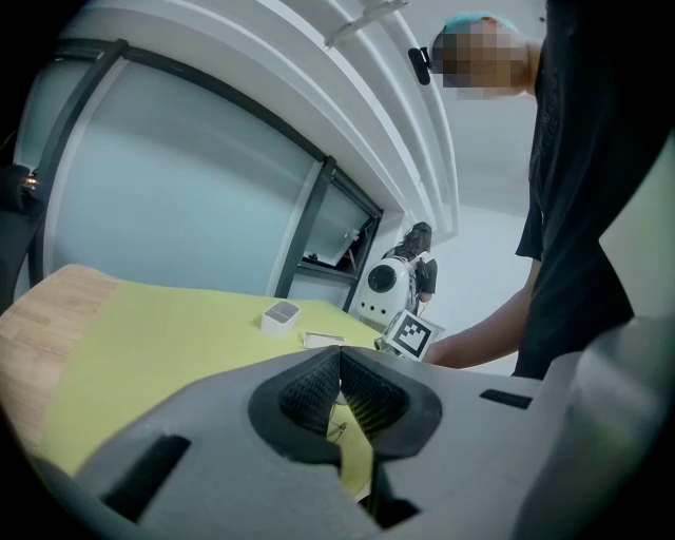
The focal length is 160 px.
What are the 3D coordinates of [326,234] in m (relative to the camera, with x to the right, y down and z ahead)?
(-0.115, -0.342, 1.602)

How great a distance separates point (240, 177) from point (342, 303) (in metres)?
1.580

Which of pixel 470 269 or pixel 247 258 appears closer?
pixel 247 258

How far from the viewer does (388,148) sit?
1.033 meters

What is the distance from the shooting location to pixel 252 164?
826mm

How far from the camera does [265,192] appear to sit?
94.9 centimetres

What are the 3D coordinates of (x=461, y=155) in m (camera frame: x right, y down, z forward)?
(1.943, -1.772, 1.807)

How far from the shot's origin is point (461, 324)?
1.752 meters

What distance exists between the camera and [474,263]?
179.1 centimetres

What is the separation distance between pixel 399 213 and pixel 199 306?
1861mm

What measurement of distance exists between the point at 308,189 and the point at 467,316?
239.8 centimetres

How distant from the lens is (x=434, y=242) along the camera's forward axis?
2198 millimetres

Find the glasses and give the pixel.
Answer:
(339, 427)

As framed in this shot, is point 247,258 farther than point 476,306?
No

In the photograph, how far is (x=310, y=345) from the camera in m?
0.487

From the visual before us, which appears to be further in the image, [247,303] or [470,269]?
[470,269]

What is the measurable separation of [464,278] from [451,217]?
0.870 meters

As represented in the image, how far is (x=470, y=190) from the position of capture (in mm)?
1910
